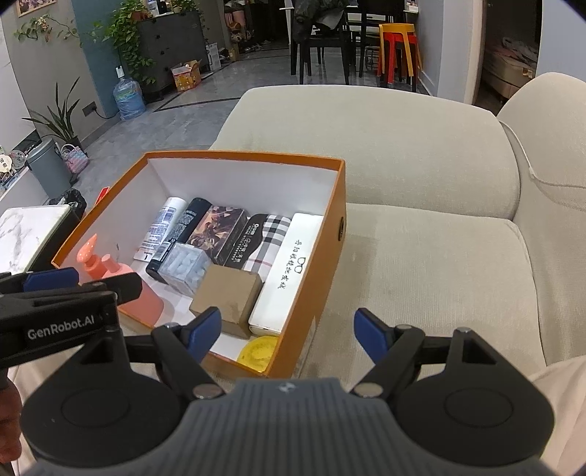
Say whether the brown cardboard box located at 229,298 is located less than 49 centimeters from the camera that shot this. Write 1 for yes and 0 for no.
1

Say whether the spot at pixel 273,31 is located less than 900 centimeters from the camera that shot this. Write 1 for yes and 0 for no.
1

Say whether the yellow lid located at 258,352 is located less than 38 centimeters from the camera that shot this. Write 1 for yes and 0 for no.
1

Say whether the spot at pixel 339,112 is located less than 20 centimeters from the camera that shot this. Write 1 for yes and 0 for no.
0

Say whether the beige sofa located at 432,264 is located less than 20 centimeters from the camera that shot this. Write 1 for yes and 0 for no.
0

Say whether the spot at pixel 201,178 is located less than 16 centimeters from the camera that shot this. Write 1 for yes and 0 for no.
0

